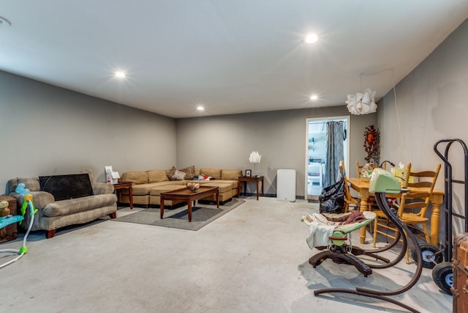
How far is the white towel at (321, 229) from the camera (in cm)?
194.4
